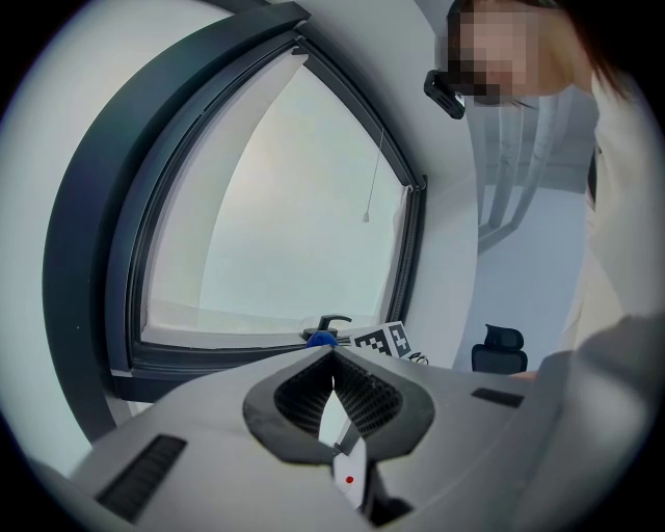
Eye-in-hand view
1. How far does the blue cloth at [319, 338] lie from the point of view of this shot?
320mm
2. does the spot at pixel [447, 215] sit closer to the lens than the spot at pixel [297, 259] does
no
3. what is distance of the spot at pixel [286, 294] to the camera
352mm
4. i need the depth for the spot at pixel [357, 386]
76mm
